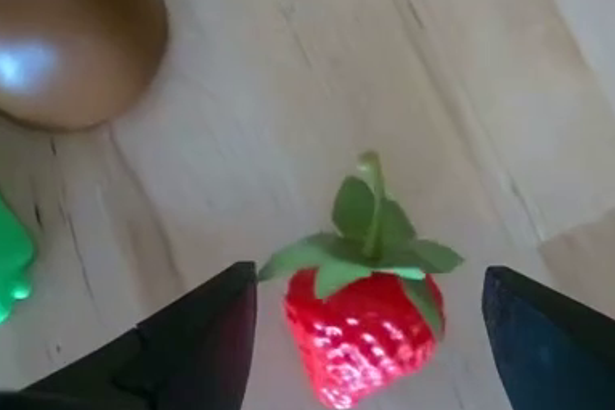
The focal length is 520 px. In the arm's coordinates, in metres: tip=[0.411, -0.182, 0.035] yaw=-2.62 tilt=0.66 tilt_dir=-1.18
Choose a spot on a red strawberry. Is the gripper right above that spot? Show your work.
Red strawberry: at (363, 330)
Going straight down, the gripper lands at: (373, 297)
Error right in the image ≈ -0.004 m
Error up in the image ≈ -0.007 m
Image right, in the arm's axes = (cos(yaw), sin(yaw)) = (cos(-2.62), sin(-2.62)) = (-0.867, -0.498)
Image up, in the arm's axes = (-sin(yaw), cos(yaw)) = (0.498, -0.867)
Move = error right × image right + error up × image up = -0.004 × (-0.867, -0.498) + (-0.007) × (0.498, -0.867) = (0.000, 0.008) m
Goal = tip + move = (0.411, -0.182) + (0.000, 0.008) = (0.411, -0.174) m
Distance to move = √(0.000² + 0.008²) = 0.008 m
Lined up (within 0.02 m)? 0.008 < 0.02, so yes
